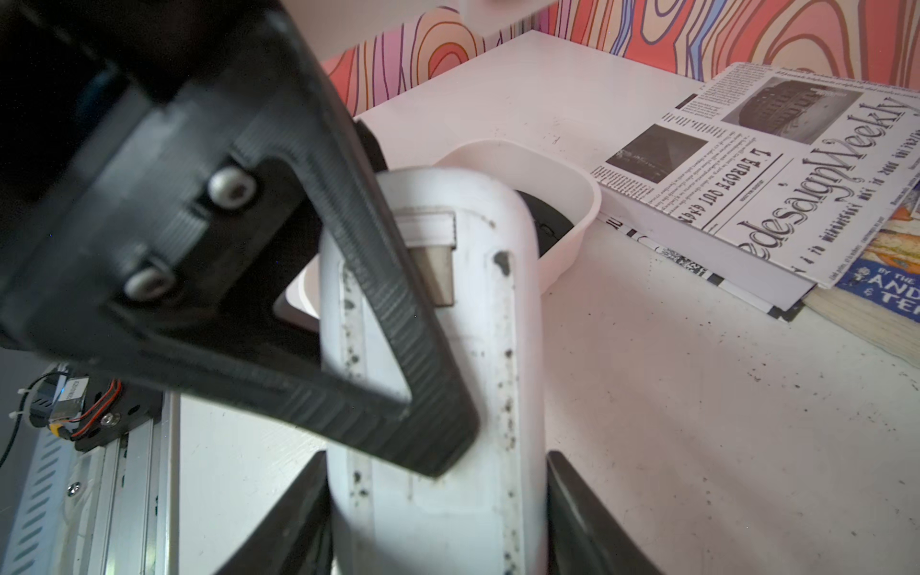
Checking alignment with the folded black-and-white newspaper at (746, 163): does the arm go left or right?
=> Right.
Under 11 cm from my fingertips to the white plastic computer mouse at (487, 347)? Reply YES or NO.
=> YES.
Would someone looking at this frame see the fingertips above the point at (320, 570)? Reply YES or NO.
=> YES.
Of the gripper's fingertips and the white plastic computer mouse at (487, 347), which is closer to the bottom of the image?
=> The gripper's fingertips.
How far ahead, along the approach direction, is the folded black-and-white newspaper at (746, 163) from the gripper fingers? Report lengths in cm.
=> 23.6 cm.
